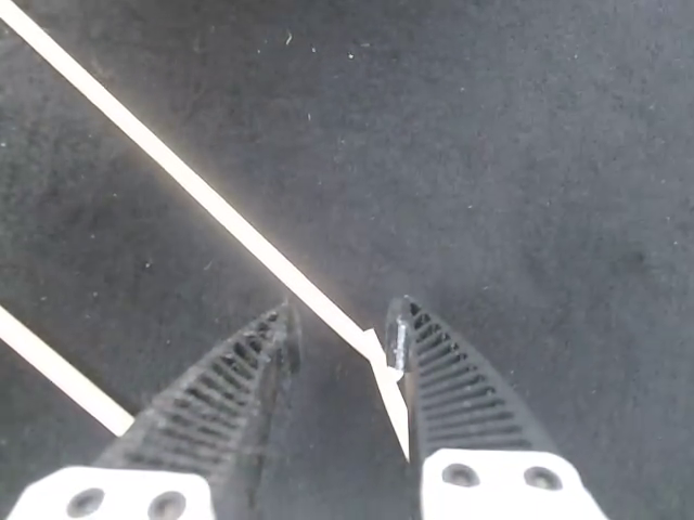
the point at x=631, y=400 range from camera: 175 millimetres
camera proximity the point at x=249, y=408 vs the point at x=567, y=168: the point at x=249, y=408
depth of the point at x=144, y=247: 161 millimetres
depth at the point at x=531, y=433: 87 millimetres
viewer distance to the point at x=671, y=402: 178 millimetres
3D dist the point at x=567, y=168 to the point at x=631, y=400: 88 millimetres
